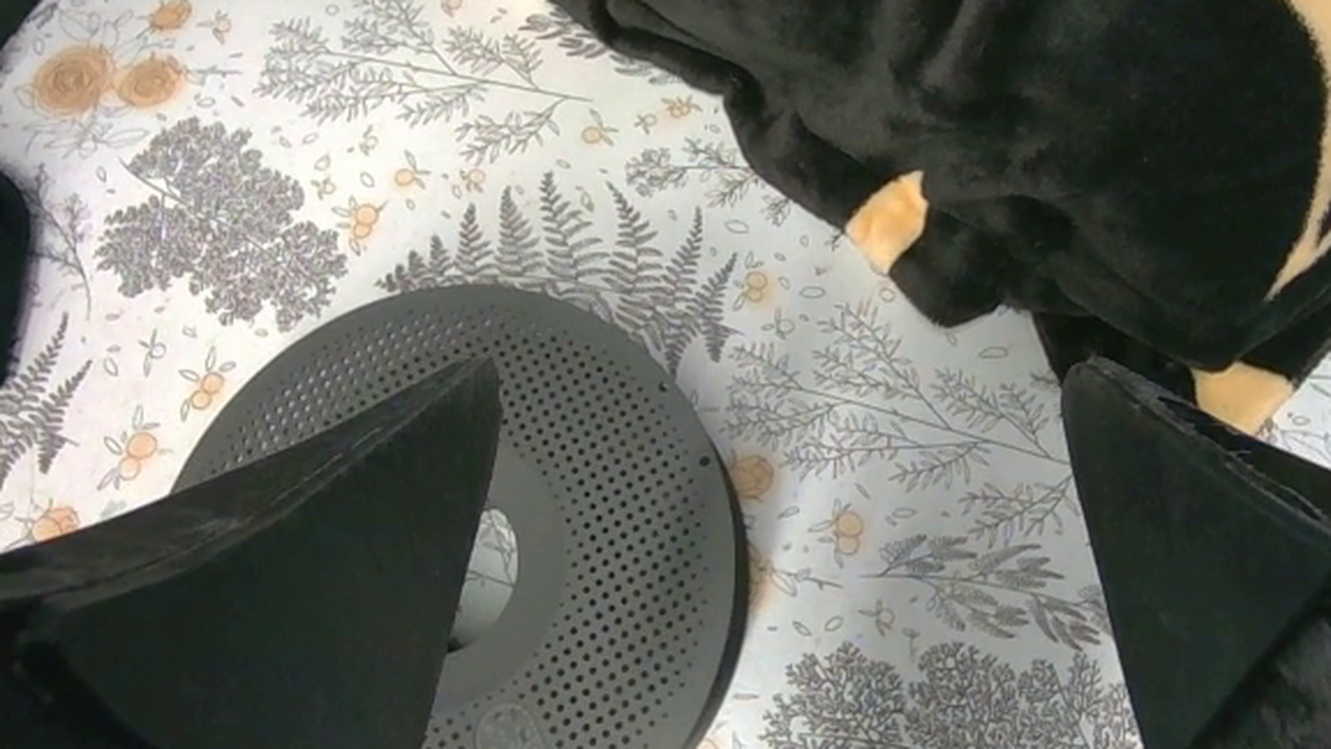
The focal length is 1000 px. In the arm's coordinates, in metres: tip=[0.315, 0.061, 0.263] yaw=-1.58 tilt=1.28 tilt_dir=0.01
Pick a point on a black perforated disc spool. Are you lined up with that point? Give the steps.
Black perforated disc spool: at (583, 687)
Spot straight below the gripper: (825, 568)
Gap right in the picture ≈ -0.076 m
Gap up in the picture ≈ -0.043 m
Picture right, in the arm's axes = (cos(yaw), sin(yaw)) = (cos(-1.58), sin(-1.58)) = (-0.009, -1.000)
Picture up, in the arm's axes = (-sin(yaw), cos(yaw)) = (1.000, -0.009)
Move = gap right × picture right + gap up × picture up = -0.076 × (-0.009, -1.000) + (-0.043) × (1.000, -0.009) = (-0.042, 0.076) m
Target = tip + move = (0.315, 0.061) + (-0.042, 0.076) = (0.273, 0.137) m
Distance to move = √((-0.042)² + 0.076²) = 0.087 m
Lined up (within 0.02 m)? 0.087 ≥ 0.02, so no
